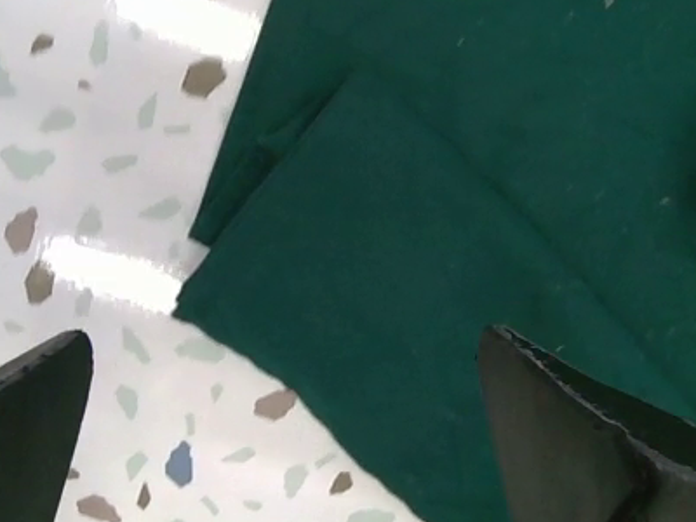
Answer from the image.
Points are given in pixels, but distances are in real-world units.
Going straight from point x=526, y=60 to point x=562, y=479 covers 8.4 inches.
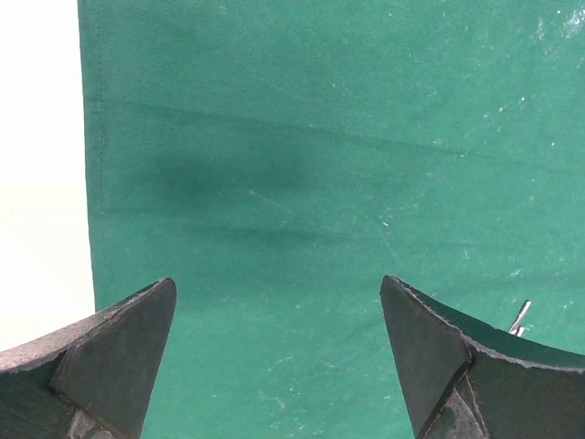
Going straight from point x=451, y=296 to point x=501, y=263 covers 1.7 inches.
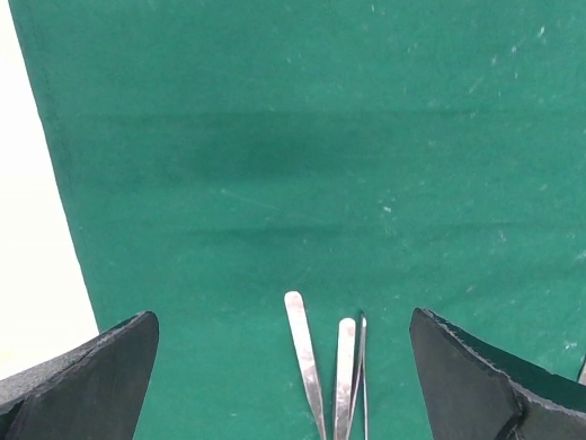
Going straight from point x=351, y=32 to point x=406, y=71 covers 1.2 inches.
